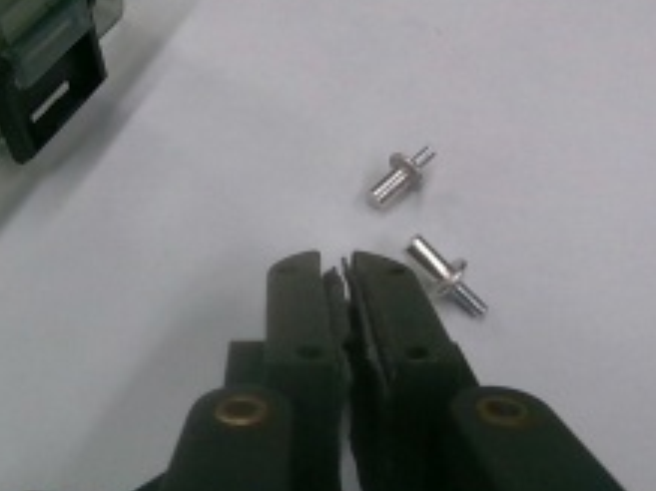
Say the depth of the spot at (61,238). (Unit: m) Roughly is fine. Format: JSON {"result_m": 0.12}
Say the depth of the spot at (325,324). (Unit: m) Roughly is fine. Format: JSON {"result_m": 0.08}
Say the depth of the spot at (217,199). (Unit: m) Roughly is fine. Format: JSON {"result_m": 0.13}
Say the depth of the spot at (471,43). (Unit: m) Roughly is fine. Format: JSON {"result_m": 0.17}
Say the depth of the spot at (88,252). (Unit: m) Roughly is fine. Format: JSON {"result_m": 0.12}
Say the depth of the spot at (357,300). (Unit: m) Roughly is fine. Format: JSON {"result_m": 0.09}
